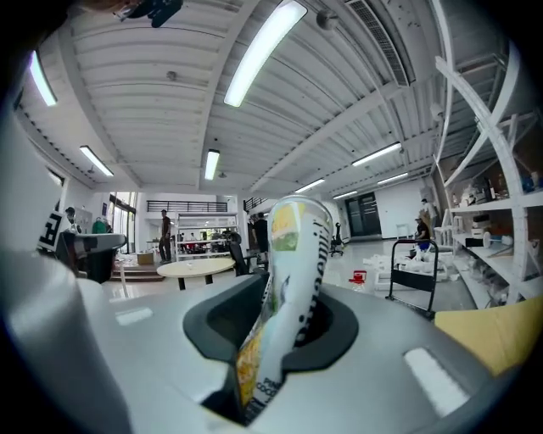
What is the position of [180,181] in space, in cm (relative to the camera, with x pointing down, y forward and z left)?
(-96.9, 334.1, 295.8)

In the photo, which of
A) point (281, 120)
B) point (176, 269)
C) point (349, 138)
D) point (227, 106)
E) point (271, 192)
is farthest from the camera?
point (271, 192)

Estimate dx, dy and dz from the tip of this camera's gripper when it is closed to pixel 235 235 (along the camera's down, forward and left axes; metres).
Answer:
(0.233, 1.488, 0.521)

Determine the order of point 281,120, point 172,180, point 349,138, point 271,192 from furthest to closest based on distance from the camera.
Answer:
point 271,192, point 172,180, point 349,138, point 281,120

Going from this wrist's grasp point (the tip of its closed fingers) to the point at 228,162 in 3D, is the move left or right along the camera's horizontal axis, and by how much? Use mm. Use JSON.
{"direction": "left", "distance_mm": 1147}

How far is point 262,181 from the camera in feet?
13.04

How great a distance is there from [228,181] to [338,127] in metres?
3.42

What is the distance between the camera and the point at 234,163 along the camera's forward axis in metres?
2.96

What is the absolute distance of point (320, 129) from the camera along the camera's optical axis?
202.5 centimetres

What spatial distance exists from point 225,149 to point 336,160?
2846 mm

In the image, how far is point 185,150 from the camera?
2121 millimetres

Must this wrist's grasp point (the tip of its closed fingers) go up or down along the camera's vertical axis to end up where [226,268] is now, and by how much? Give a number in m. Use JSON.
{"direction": "down", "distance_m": 0.549}

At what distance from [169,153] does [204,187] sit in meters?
1.89

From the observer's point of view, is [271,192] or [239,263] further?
[271,192]

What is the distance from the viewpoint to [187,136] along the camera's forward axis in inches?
70.06

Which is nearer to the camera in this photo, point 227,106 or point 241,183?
point 227,106

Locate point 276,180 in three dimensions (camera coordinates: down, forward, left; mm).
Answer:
(-1088, 4109, 3)

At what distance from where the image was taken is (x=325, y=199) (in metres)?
5.16

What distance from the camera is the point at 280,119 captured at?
1.80 m

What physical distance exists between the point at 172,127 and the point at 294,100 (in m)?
1.95

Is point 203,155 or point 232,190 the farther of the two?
point 232,190

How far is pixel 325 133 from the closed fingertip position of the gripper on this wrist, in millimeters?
2553

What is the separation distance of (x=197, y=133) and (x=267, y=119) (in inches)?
48.36

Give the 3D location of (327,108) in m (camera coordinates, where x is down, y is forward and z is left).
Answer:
(-1.643, 1.598, -0.811)

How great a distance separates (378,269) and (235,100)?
12.817 ft

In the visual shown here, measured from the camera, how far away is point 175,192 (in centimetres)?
338.6

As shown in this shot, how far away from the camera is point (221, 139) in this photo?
2.08 meters
